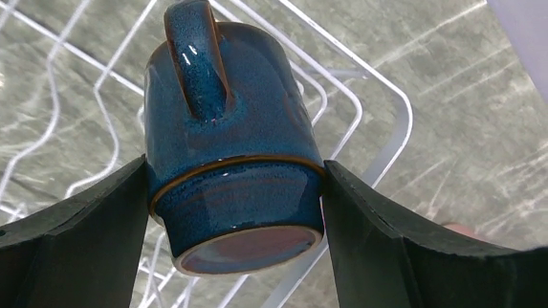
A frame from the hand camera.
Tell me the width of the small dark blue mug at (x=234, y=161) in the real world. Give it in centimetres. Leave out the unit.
5.6

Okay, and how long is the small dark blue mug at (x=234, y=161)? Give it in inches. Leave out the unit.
3.6

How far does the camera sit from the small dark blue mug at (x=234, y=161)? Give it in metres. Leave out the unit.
0.109

